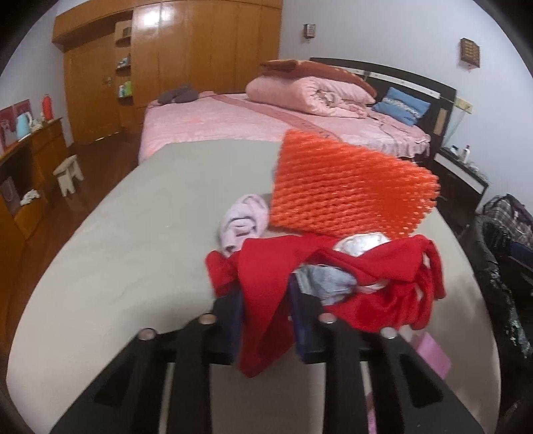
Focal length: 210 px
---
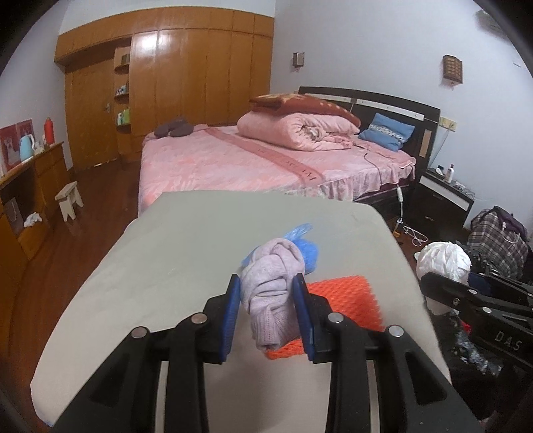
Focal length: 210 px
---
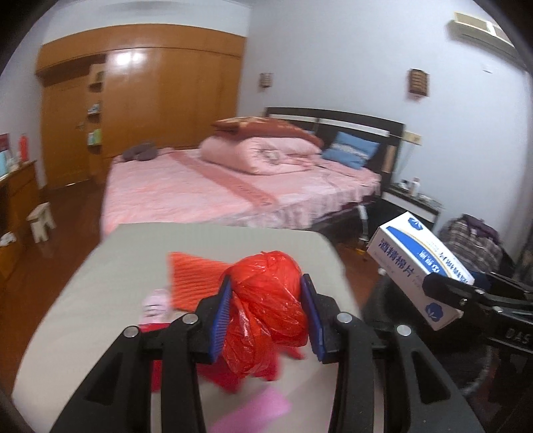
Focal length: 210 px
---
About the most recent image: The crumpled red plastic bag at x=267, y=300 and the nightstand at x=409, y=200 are 154.4 cm apart.
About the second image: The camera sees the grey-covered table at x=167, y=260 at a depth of 29.7 cm.
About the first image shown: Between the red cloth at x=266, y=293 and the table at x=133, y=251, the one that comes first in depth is the red cloth.
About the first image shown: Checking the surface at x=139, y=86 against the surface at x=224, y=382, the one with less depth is the surface at x=224, y=382.
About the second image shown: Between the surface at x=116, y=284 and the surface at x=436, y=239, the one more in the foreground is the surface at x=116, y=284.
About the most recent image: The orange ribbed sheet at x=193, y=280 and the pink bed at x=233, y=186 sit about 77.7 cm from each other.
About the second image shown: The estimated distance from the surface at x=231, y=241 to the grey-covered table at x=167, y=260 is 11.5 cm.
